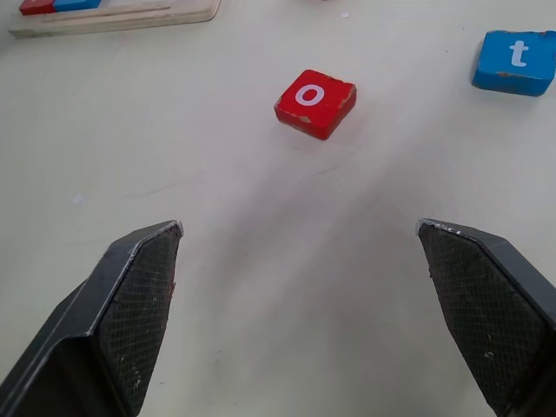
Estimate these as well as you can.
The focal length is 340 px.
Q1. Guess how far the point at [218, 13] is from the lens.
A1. About 0.225 m

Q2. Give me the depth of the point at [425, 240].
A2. About 0.098 m

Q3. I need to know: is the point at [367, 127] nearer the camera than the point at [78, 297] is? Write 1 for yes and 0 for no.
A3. 0

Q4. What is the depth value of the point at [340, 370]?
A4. About 0.113 m

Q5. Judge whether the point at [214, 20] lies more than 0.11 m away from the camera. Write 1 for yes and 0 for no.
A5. 1

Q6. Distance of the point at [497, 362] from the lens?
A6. About 0.067 m

